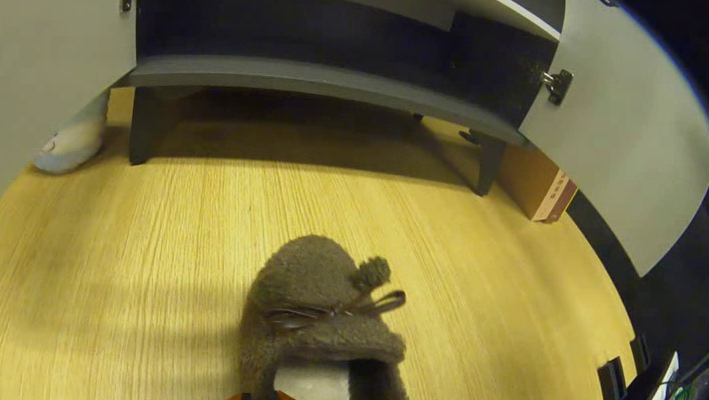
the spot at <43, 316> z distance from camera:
14cm
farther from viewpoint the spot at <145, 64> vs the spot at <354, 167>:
the spot at <354, 167>
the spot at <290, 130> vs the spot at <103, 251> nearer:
the spot at <103, 251>
